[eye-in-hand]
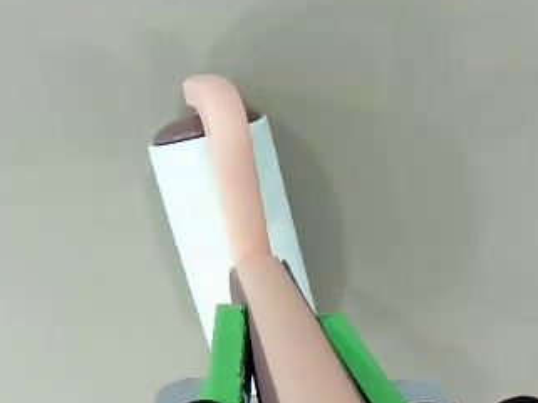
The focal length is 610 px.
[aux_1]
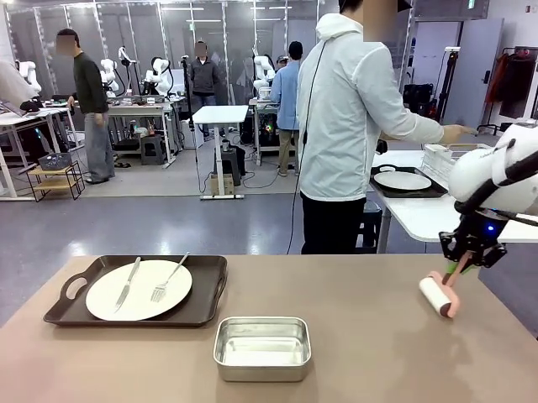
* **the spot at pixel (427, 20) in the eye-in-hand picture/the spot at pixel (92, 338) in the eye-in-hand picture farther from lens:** The spot at pixel (92, 338) in the eye-in-hand picture
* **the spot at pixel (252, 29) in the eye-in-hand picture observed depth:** 23.3 cm
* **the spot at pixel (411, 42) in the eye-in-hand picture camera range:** 22.7 cm
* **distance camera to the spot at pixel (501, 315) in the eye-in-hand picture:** 25.5 cm
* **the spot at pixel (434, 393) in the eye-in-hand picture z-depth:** 11.5 cm
